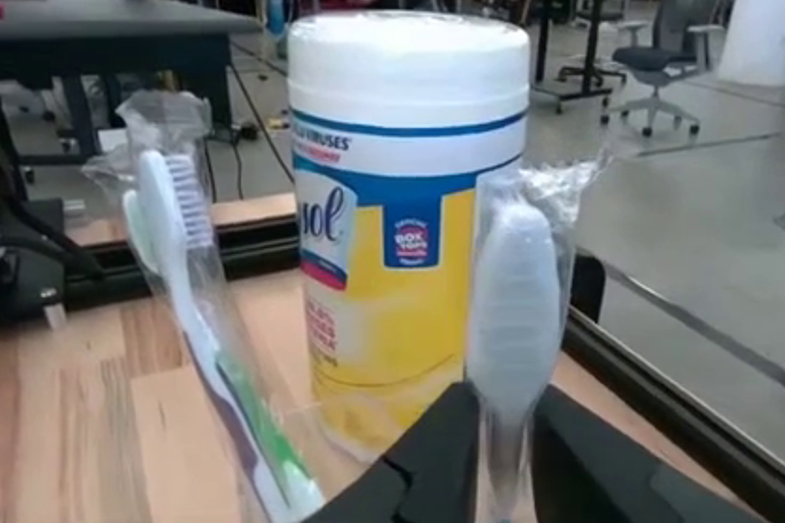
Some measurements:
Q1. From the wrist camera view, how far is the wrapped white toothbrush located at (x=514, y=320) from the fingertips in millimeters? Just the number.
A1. 24

